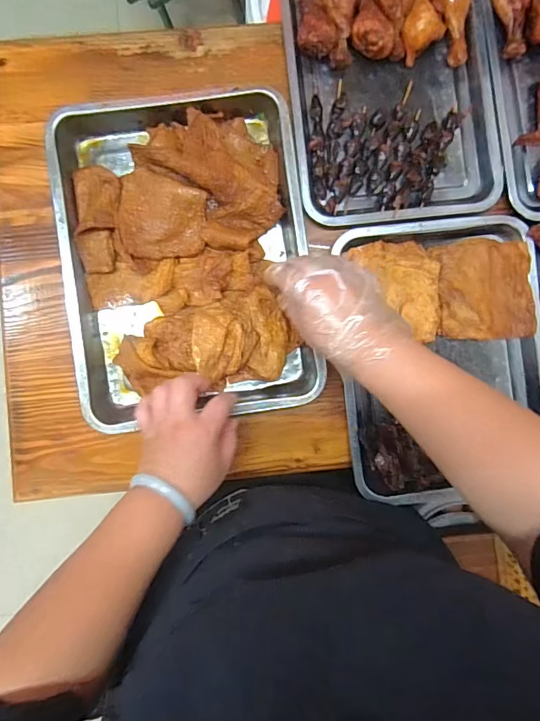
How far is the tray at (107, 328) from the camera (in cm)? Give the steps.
Edge pixels: (193, 97), (240, 415)
Physical span ≈ 39.9 cm
Apparent span = √((240 - 193)² + (415 - 97)²) = 321 px
Focal length ≈ 460 px
Distance from the camera = focal length × physical span / apparent span = 460 × 39.9 / 321 = 57.2 cm
